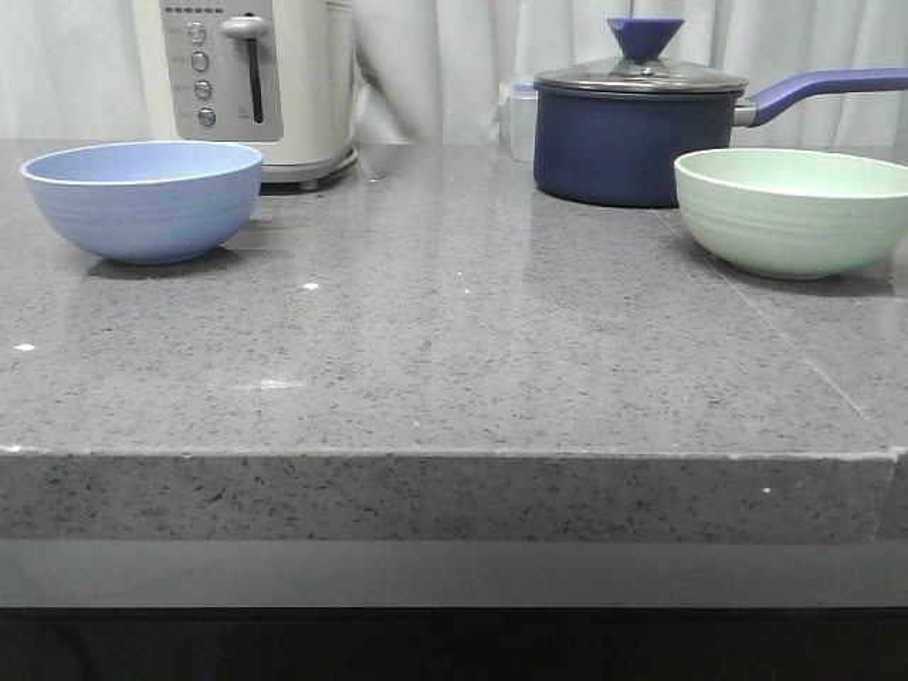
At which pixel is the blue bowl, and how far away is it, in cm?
(139, 203), 37.1 cm
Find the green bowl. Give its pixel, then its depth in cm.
(776, 213), 35.5 cm
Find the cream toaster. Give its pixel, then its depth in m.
(271, 80), 0.543 m
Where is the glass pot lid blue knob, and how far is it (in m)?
(644, 39), 0.551 m
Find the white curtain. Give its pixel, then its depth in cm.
(426, 71), 83.7 cm
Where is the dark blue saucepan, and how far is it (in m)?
(598, 149), 0.533 m
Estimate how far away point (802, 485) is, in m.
0.25
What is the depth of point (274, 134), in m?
0.56
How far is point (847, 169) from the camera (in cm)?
43.9
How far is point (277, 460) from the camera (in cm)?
24.4
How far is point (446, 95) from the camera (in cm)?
80.5
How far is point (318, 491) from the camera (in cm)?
25.0
